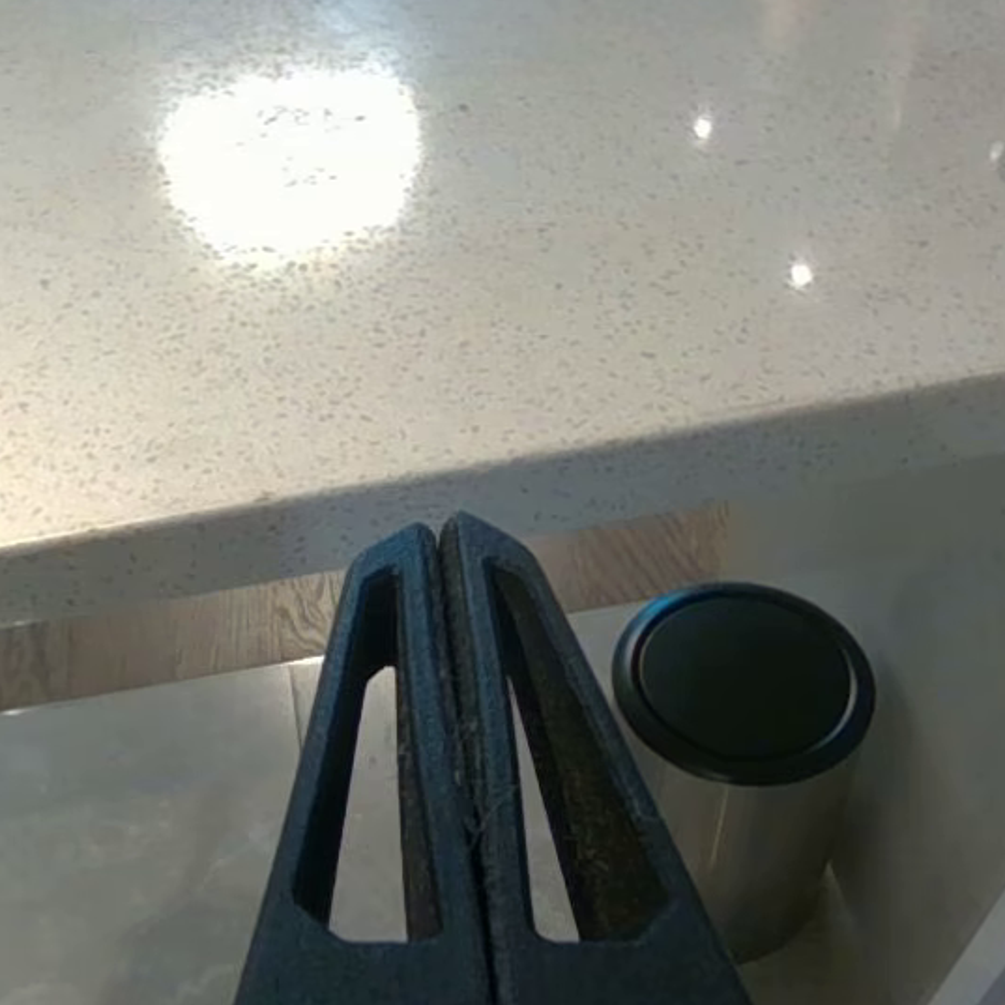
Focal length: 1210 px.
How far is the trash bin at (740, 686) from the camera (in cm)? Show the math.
Actual size ≈ 26.4 cm
Opposite edges: (695, 588), (824, 866)
Size in pixels = √((824 − 695)² + (866 − 588)²) = 306 px
Depth = focal length × actual size ÷ size in pixels = 1210 × 26.4 ÷ 306 = 104.4 cm
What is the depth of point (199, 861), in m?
1.246
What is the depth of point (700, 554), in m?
1.445
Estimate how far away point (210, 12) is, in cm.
63.9
